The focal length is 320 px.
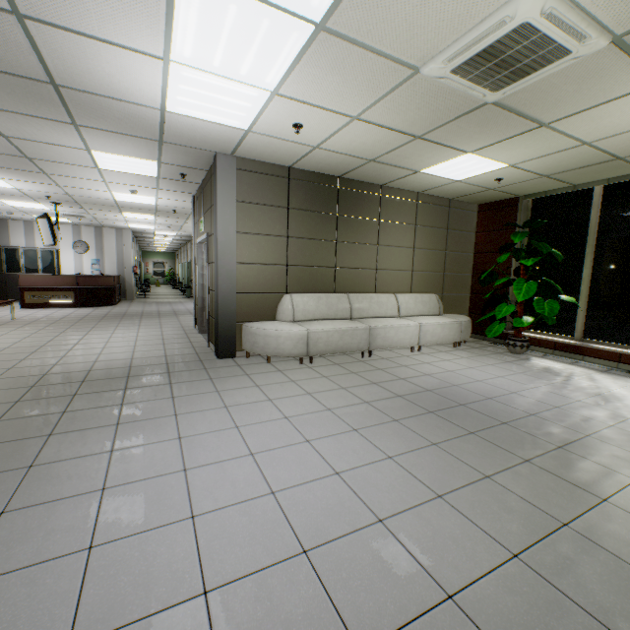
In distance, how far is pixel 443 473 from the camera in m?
2.36

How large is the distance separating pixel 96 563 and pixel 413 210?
711cm

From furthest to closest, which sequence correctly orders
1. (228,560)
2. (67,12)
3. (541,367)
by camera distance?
1. (541,367)
2. (67,12)
3. (228,560)

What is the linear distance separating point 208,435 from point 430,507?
6.15ft

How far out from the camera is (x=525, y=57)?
2.53 m

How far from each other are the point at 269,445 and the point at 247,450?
19 centimetres

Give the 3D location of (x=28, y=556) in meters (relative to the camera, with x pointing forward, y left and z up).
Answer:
(1.58, 1.44, -1.21)

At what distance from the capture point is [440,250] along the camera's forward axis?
24.1 feet

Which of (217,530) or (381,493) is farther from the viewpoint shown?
(381,493)

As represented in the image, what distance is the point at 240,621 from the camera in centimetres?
132

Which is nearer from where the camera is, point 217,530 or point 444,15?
point 217,530

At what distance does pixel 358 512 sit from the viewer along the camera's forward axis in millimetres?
1950

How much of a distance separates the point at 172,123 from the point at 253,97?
1.31 m

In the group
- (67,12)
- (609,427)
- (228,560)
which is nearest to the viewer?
(228,560)

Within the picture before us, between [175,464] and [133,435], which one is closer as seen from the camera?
[175,464]

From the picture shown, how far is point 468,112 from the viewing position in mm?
3525

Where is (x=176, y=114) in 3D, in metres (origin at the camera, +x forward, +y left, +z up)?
(3.76, 1.65, 2.39)

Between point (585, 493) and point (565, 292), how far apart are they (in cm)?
545

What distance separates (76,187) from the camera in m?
7.29

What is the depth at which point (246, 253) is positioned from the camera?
5309 millimetres

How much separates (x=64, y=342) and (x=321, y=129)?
6156 millimetres

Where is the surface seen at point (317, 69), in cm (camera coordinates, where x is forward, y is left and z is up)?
(284, -2, 222)

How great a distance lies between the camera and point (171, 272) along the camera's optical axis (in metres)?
31.6
